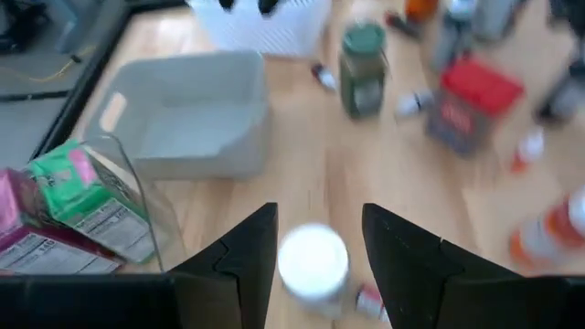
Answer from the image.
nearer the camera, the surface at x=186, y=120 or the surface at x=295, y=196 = The surface at x=295, y=196.
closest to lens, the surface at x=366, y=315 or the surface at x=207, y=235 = The surface at x=366, y=315.
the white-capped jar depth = 7.3 inches.
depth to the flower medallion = Can't see any flower medallion.
